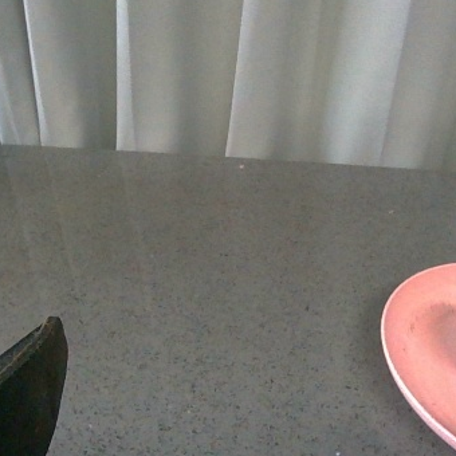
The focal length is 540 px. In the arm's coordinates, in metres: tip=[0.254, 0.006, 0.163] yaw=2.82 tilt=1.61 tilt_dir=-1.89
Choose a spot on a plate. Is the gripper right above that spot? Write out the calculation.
Plate: at (425, 313)
Where the gripper would land: below the picture
Error right in the picture ≈ 0.169 m
Error up in the picture ≈ 0.290 m
Picture right, in the arm's axes = (cos(yaw), sin(yaw)) = (cos(2.82), sin(2.82)) = (-0.949, 0.316)
Picture up, in the arm's axes = (-sin(yaw), cos(yaw)) = (-0.316, -0.949)
Move = error right · picture right + error up · picture up = 0.169 · (-0.949, 0.316) + 0.290 · (-0.316, -0.949) = (-0.252, -0.222) m
Target = tip + move = (0.254, 0.006) + (-0.252, -0.222) = (0.002, -0.216) m
Distance to move = √((-0.252)² + (-0.222)²) = 0.336 m
Lined up (within 0.02 m)? 0.336 ≥ 0.02, so no
